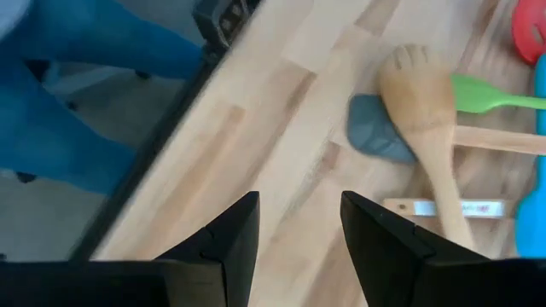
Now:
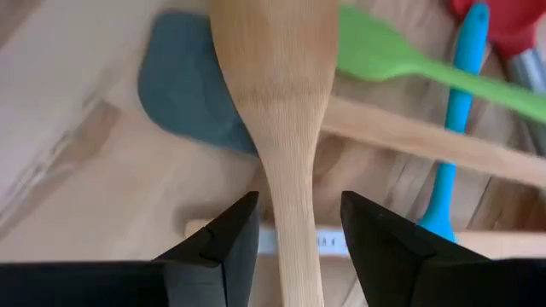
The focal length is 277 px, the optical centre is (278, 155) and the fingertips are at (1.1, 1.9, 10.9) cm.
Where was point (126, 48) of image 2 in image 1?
[338, 115]
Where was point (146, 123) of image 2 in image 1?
[352, 150]
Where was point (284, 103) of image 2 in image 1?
[429, 132]
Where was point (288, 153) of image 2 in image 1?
[436, 159]
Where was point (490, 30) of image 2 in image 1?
out of view
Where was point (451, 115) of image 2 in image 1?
[540, 126]
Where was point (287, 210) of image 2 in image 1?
[440, 191]
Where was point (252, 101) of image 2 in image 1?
[412, 133]
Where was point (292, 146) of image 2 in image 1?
[437, 154]
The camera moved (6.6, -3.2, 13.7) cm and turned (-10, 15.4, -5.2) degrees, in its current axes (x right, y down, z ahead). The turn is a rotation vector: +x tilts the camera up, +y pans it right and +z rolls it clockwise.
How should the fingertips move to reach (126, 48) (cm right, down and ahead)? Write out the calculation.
In image 1: (338, 115)
Lens distortion: small
Without the rotation = (338, 115) rotated by (10, -15.4, 5.2) degrees = (269, 68)
Parallax in x = 269 - 126 = 143 px
Pixels from centre = 269 - 278 = -9 px
Depth = (focal length * move right - pixels from centre * move ahead) / parallax = (277 * 6.6 - (-9) * 13.7) / 143 = (1828.2 - (-123.3)) / 143 = 1951.5 / 143 = 13.6 cm
Right of the camera = (x - centre x) * depth / focal length = (126 - 278) * 13.6 / 277 = -7.5 cm
Down from the camera = (y - centre y) * depth / focal length = (48 - 155) * 13.6 / 277 = -5.3 cm
Offset = (right, down, depth) - fingertips = (-7.5, -5.3, 13.6) - (1.1, 1.9, 10.9) = (-8.6, -7.2, 2.7) cm
Between the fingers? no
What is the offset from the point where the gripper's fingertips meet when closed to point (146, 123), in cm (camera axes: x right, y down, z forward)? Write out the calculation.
In image 1: (352, 150)
Lens distortion: small
Without the rotation = (352, 150) rotated by (10, -15.4, 5.2) degrees = (279, 105)
Parallax in x = 279 - 146 = 133 px
Pixels from centre = 279 - 278 = 1 px
Depth = (focal length * move right - pixels from centre * move ahead) / parallax = (277 * 6.6 - 1 * 13.7) / 133 = (1828.2 - 13.7) / 133 = 1814.5 / 133 = 13.6 cm
Right of the camera = (x - centre x) * depth / focal length = (146 - 278) * 13.6 / 277 = -6.5 cm
Down from the camera = (y - centre y) * depth / focal length = (123 - 155) * 13.6 / 277 = -1.6 cm
Offset = (right, down, depth) - fingertips = (-6.5, -1.6, 13.6) - (1.1, 1.9, 10.9) = (-7.6, -3.5, 2.7) cm
Between the fingers? no
